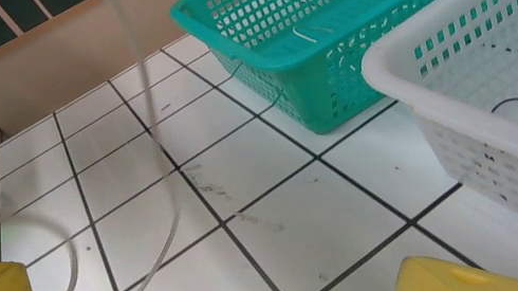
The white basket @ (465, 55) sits 278mm from the gripper's fingertips.
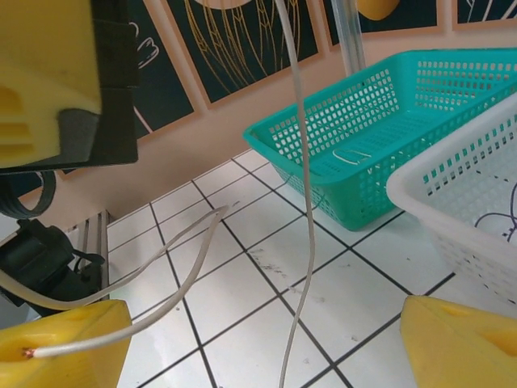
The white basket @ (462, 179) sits 298mm from the gripper's fingertips.
